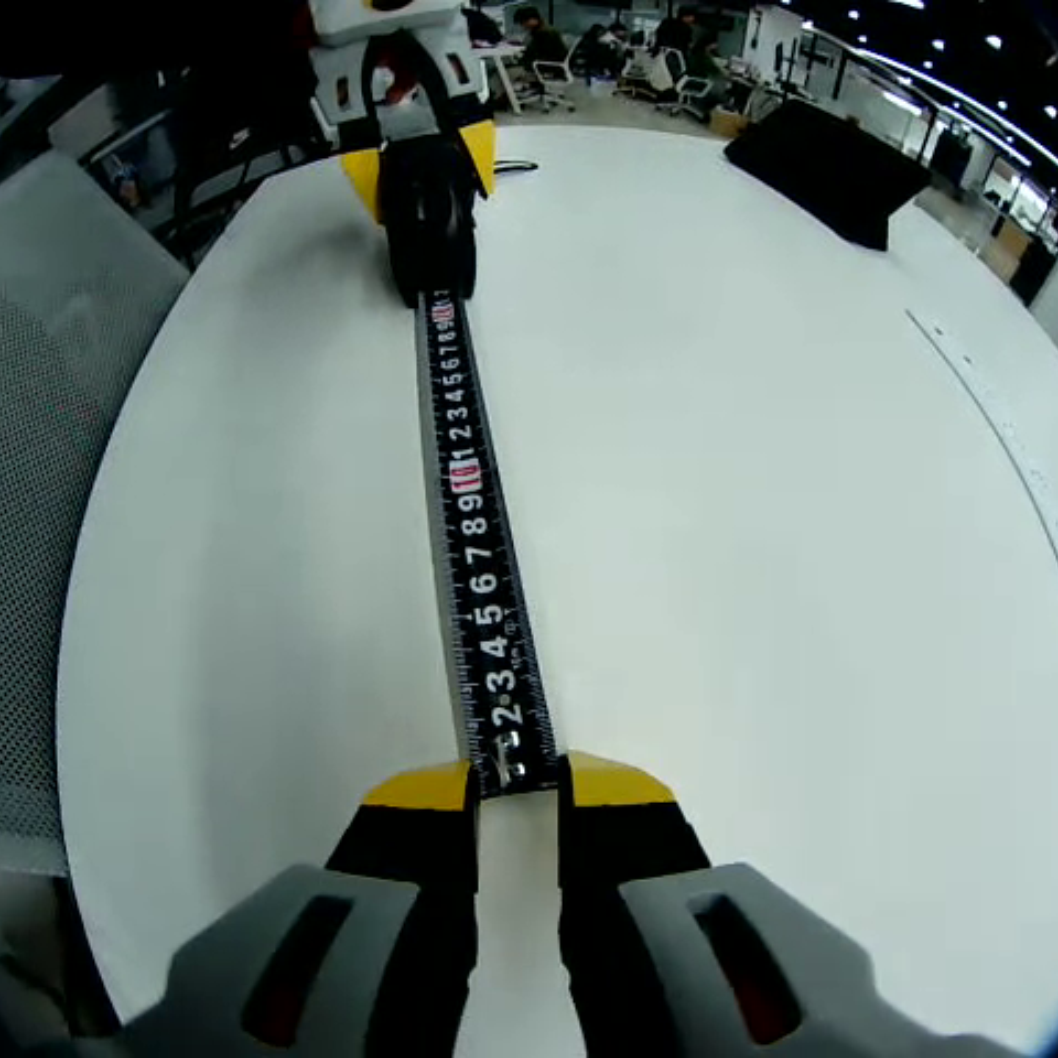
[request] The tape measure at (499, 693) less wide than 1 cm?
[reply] No
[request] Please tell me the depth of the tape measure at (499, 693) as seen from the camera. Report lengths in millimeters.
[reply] 127 mm
